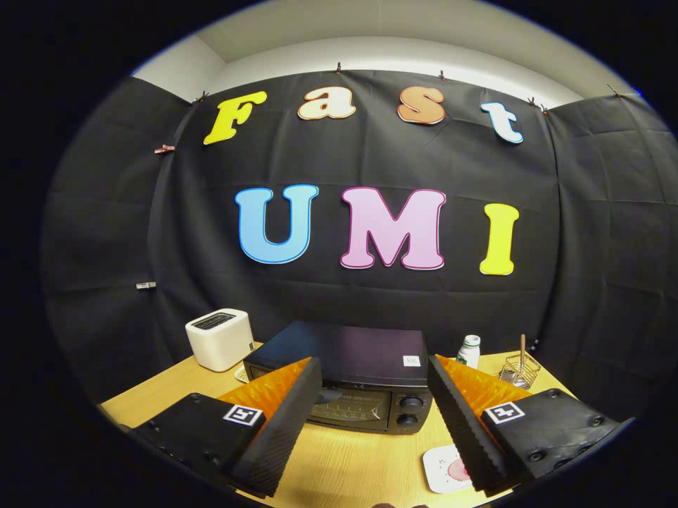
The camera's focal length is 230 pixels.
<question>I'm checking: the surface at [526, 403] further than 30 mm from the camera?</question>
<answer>yep</answer>
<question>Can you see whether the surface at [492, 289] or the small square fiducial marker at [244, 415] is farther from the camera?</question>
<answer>Looks like the surface at [492, 289].</answer>
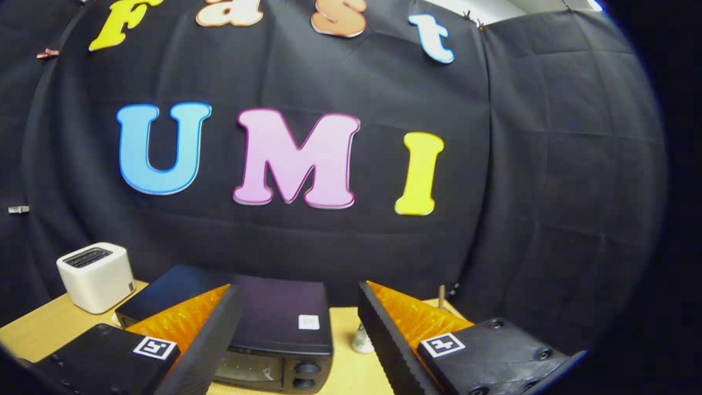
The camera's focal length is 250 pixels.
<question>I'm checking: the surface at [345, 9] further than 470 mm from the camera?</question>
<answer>yep</answer>
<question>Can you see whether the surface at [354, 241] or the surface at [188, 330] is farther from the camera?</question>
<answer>Looks like the surface at [354, 241].</answer>
